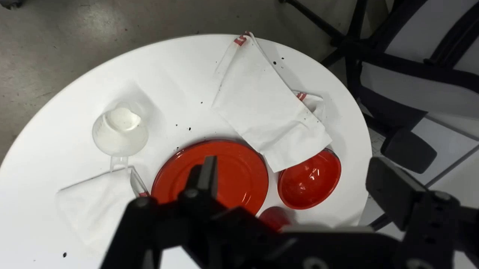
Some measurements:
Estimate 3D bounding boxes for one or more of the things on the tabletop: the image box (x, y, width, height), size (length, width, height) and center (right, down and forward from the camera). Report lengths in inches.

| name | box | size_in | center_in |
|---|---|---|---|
| clear plastic measuring cup | [92, 102, 56, 68] | [5.3, 3.1, 2.6] | [-8.4, 0.4, 18.7] |
| white cloth towel | [212, 32, 120, 140] | [10.2, 5.3, 2.9] | [1.9, -1.8, 20.9] |

